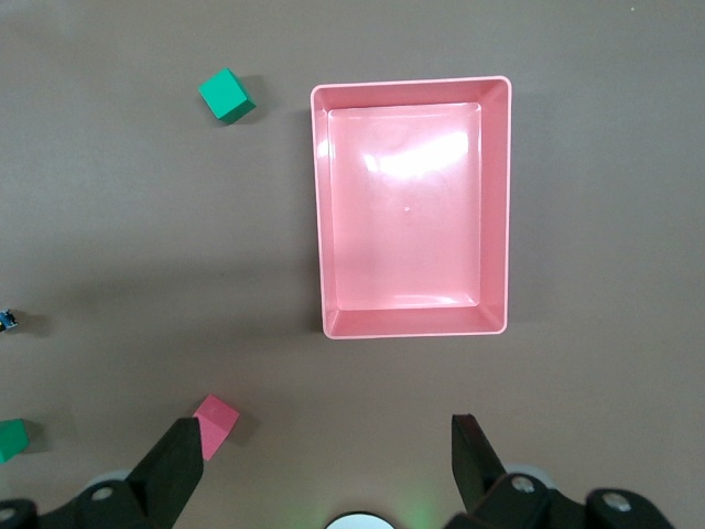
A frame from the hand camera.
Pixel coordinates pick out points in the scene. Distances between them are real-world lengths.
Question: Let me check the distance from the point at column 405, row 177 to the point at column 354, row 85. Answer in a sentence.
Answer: The point at column 405, row 177 and the point at column 354, row 85 are 0.163 meters apart.

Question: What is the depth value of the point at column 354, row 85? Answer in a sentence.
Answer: Seen from the camera, the point at column 354, row 85 lies at a depth of 0.509 meters.

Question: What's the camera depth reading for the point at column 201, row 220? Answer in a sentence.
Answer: The photo places the point at column 201, row 220 at a depth of 0.645 meters.

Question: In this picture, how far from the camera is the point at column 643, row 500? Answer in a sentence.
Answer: From the lens, the point at column 643, row 500 is about 0.095 meters away.

